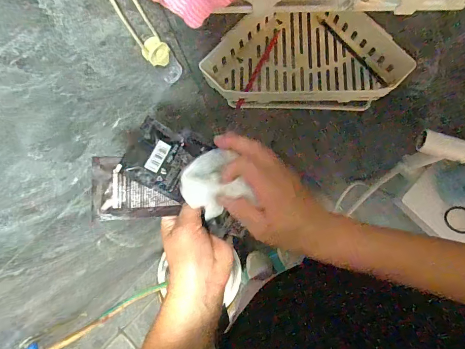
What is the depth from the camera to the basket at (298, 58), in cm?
55.2
